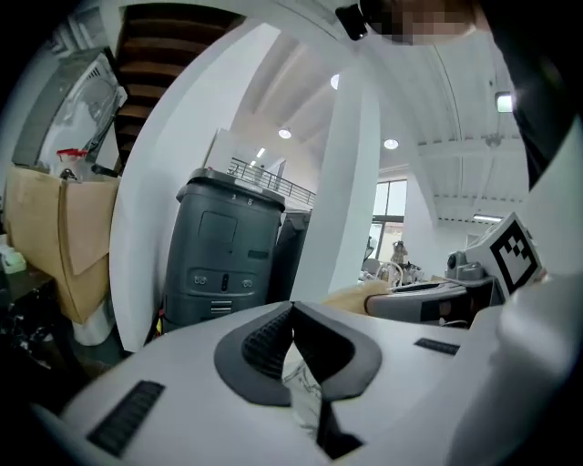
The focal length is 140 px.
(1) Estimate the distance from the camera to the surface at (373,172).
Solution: 0.592 meters
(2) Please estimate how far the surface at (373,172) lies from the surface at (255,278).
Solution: 0.817 meters
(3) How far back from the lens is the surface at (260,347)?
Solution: 0.066 meters
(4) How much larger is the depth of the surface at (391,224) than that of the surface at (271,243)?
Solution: 3.992 meters
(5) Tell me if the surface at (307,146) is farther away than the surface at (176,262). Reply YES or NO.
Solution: YES
